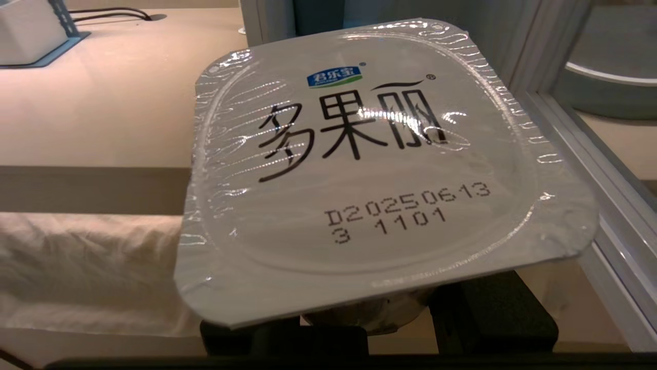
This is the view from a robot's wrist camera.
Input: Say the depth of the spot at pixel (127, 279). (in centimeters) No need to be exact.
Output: 76 centimeters
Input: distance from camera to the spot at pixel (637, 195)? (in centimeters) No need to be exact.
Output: 26 centimeters
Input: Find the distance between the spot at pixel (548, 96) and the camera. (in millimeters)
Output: 385 millimeters
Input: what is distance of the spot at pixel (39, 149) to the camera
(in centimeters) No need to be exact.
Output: 45 centimeters
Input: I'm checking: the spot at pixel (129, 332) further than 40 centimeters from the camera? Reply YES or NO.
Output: YES
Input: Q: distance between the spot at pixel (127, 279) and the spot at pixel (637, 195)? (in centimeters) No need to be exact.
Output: 89 centimeters
